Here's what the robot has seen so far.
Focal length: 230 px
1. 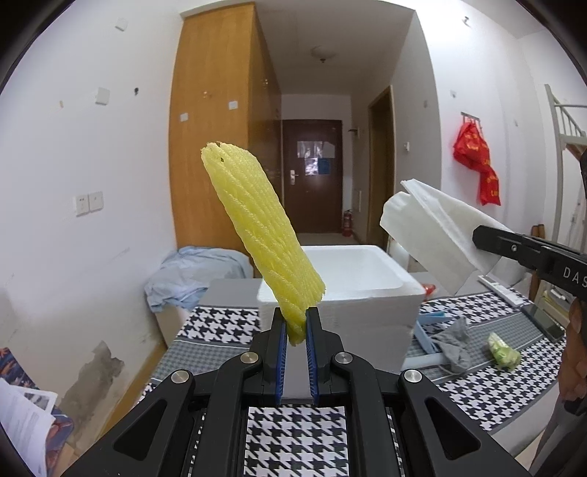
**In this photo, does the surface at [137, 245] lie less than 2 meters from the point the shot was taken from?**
yep

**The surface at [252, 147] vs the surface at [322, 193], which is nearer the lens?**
the surface at [252, 147]

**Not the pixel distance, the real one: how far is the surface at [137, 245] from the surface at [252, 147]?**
0.98 meters

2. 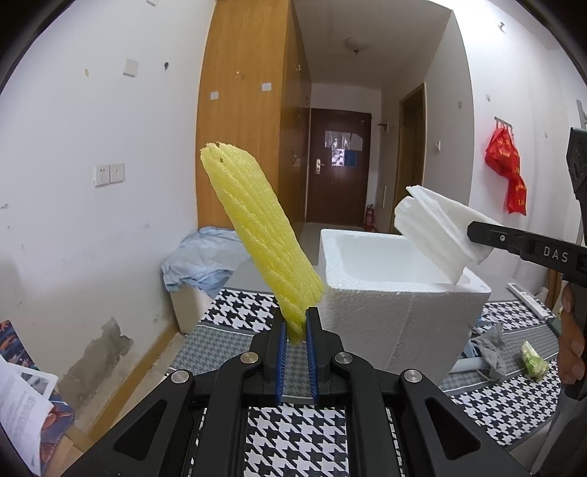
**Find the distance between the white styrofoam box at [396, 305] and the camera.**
0.17 meters

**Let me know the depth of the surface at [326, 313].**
0.18 meters

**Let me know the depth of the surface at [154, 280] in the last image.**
1.07 meters

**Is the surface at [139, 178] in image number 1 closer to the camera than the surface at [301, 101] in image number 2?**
yep

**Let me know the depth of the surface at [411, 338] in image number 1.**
0.23 meters

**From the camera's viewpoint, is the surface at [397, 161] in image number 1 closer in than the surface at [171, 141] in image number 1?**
nope

